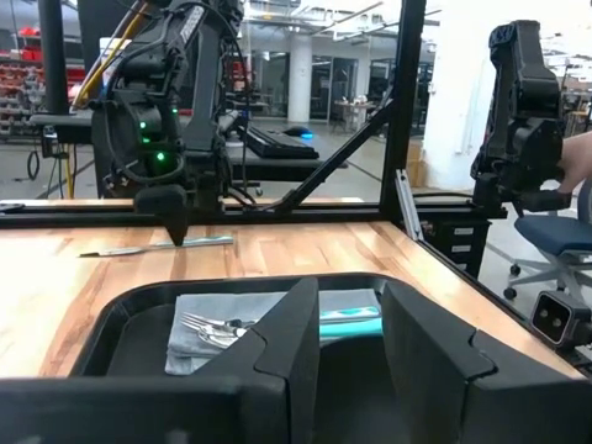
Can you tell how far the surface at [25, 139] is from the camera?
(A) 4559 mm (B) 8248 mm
A
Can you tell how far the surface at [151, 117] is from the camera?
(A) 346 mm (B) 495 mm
B
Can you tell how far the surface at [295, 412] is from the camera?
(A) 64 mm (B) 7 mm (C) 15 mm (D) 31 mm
A
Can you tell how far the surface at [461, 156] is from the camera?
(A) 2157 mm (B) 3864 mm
B
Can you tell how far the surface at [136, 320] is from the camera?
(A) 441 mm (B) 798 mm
A
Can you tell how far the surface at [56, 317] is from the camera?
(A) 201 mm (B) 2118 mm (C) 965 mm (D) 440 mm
D
